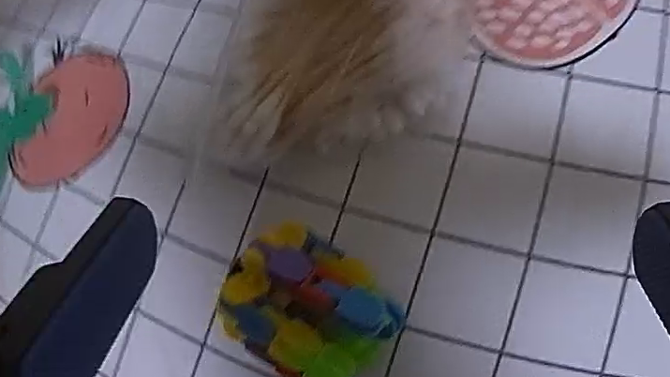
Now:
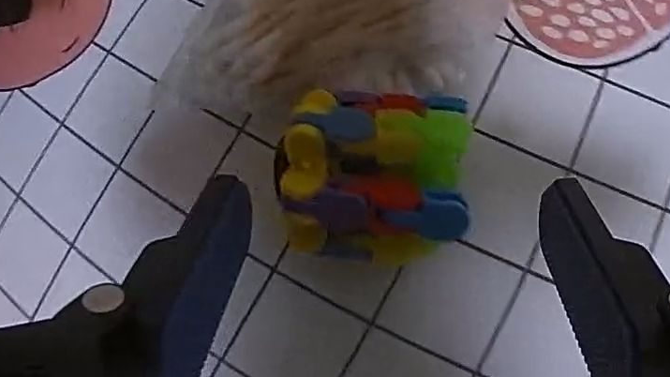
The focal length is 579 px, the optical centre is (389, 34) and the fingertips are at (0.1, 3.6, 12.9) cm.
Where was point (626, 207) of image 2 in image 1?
[612, 186]
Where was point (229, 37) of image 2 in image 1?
[236, 106]
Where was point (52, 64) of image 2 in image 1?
[89, 156]
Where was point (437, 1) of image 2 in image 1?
[404, 42]
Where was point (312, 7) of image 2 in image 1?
[300, 67]
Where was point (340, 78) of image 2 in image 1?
[337, 123]
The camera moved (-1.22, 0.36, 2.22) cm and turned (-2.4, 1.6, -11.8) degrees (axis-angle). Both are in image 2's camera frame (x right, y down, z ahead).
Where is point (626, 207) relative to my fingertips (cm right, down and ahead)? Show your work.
Same point in image 1: (612, 186)
Lens distortion: too large to triangulate
Depth by eye ≈ 14.0 cm
Right of the camera ≈ 6.3 cm
Down from the camera ≈ 4.6 cm
Offset = (right, down, depth) − fingertips = (6.3, 4.6, 14.0) − (0.1, 3.6, 12.9) = (6.2, 1.0, 1.1) cm
Between the fingers? no
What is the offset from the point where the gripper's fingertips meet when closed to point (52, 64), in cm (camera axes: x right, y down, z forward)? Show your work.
Same point in image 1: (89, 156)
Lens distortion: too large to triangulate
Depth by eye ≈ 17.8 cm
Right of the camera ≈ -11.8 cm
Down from the camera ≈ 1.0 cm
Offset = (right, down, depth) − fingertips = (-11.8, 1.0, 17.8) − (0.1, 3.6, 12.9) = (-11.9, -2.6, 4.9) cm
Between the fingers? no
